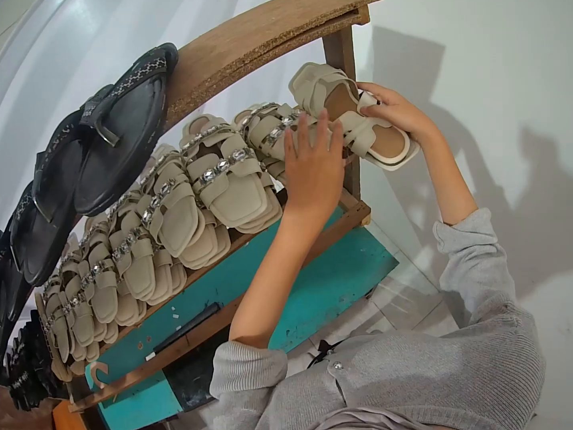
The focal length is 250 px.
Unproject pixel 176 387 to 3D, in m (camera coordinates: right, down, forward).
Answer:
(-0.427, 0.644, 0.685)

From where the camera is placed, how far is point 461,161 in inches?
21.76

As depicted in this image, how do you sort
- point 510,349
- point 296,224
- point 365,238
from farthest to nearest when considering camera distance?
point 365,238
point 296,224
point 510,349

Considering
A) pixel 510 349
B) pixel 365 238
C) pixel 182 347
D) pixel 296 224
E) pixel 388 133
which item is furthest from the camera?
pixel 365 238

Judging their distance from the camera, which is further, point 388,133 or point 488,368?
point 388,133

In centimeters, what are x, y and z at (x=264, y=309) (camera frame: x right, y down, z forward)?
(-3.0, 12.1, 30.0)

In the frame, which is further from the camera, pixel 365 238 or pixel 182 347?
pixel 365 238

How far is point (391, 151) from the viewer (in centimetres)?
32.7

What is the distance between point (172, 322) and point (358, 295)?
2.255ft

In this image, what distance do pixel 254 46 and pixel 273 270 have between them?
25.5 centimetres

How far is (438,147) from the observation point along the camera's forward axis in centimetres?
29.3

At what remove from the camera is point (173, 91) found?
21.0 cm

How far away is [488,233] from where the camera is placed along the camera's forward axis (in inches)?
10.31

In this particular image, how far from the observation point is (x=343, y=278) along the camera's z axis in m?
0.73

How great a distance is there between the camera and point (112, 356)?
0.78 meters

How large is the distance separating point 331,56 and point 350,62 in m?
0.04

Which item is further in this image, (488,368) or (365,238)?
(365,238)

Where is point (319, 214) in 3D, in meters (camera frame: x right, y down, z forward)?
(0.039, -0.001, 0.290)

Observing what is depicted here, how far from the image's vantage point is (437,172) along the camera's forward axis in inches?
12.16

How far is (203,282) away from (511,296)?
86.0cm

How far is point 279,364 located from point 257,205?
212 millimetres

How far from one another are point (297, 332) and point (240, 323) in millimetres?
443

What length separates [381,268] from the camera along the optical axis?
0.71 m
